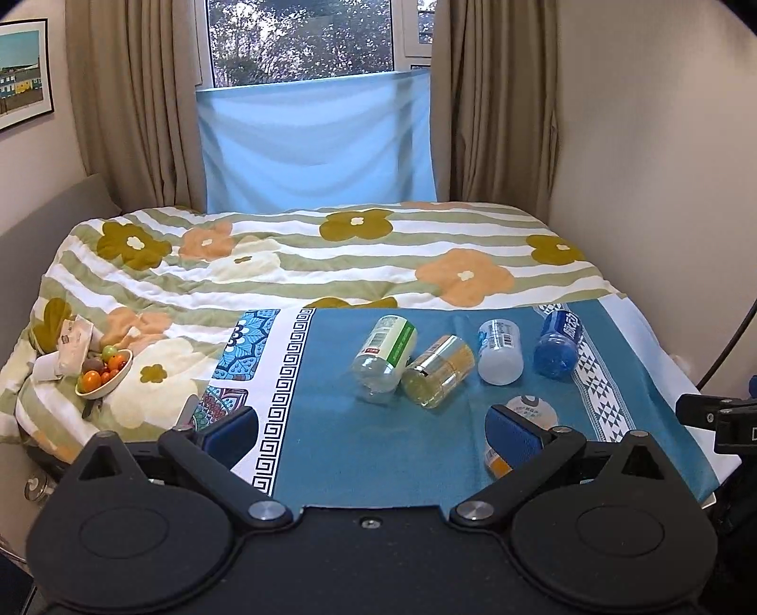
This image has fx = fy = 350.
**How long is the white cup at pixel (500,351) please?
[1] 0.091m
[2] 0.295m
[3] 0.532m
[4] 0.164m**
[1]

